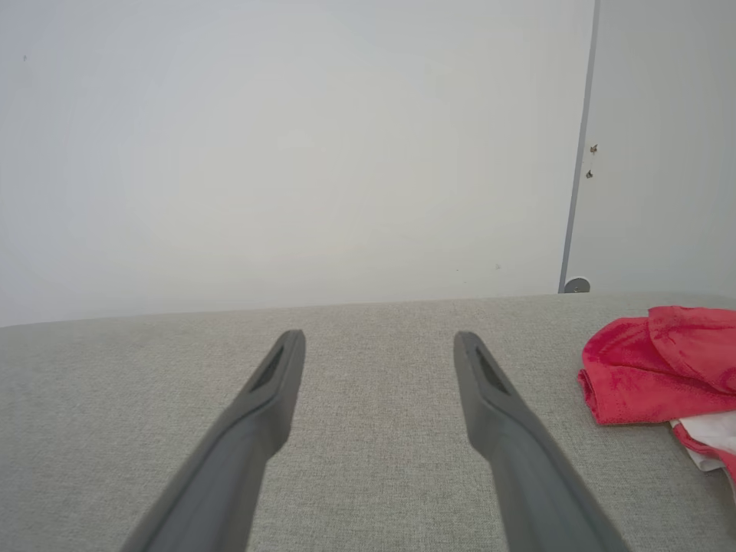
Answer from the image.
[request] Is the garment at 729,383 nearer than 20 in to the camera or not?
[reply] yes
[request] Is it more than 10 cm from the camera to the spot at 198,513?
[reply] no
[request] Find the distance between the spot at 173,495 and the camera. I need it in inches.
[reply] 2.5 in
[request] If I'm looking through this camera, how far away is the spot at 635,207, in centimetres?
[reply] 56.6 cm
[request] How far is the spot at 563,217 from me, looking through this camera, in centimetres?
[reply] 58.0 cm
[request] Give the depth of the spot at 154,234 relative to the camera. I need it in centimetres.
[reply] 64.3 cm
